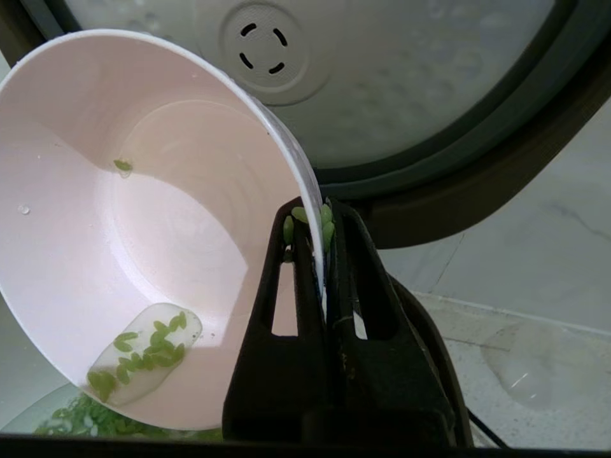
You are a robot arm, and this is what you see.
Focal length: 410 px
Prompt: For my depth test, please say which of the spot at pixel [223, 311] and the spot at pixel [182, 409] is the farther object.
(A) the spot at pixel [223, 311]
(B) the spot at pixel [182, 409]
Response: A

Prompt: i need the depth for the spot at pixel [530, 371]
(A) 434mm
(B) 887mm
(C) 1815mm
(D) 212mm
Response: A

Prompt: From where this photo was taken, how far away is the spot at pixel [140, 286]?
(A) 443mm
(B) 685mm
(C) 185mm
(D) 286mm
Response: C

Prompt: depth of the spot at pixel [244, 179]
(A) 162mm
(B) 78mm
Response: A

Prompt: What's the camera's distance to the spot at pixel [123, 263]?
(A) 259mm
(B) 183mm
(C) 130mm
Response: B

